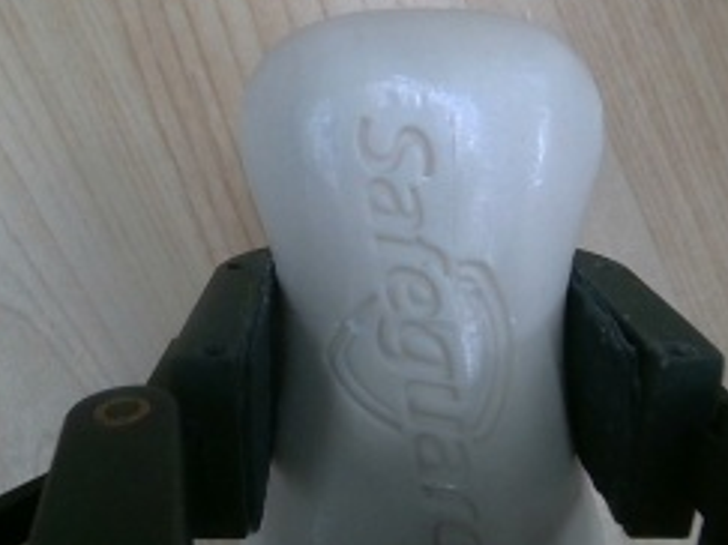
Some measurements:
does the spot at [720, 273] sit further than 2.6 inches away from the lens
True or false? True.
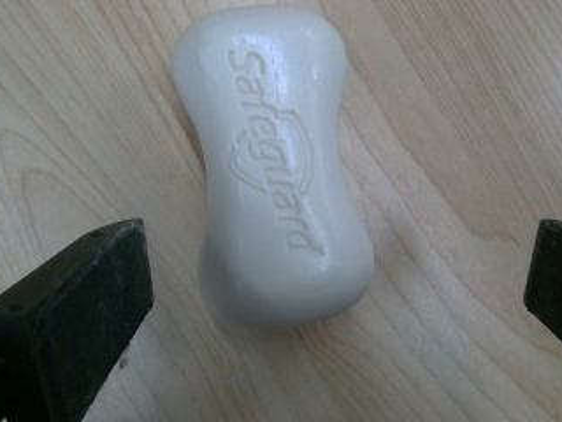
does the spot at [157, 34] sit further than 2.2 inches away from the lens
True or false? True.
